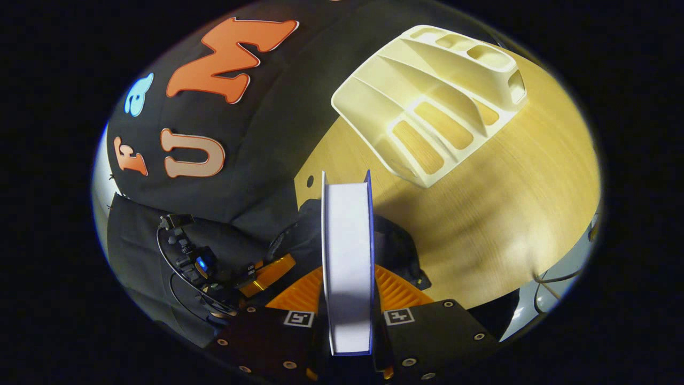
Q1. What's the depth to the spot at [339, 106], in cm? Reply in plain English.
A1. Its depth is about 31.3 cm.

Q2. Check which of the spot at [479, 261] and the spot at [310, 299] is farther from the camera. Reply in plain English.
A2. The more distant is the spot at [479, 261].

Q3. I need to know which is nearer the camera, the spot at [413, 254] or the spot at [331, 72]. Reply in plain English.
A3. The nearer one is the spot at [413, 254].

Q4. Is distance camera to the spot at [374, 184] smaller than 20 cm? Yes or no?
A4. no

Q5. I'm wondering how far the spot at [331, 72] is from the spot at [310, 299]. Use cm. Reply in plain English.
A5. Just about 61.5 cm.

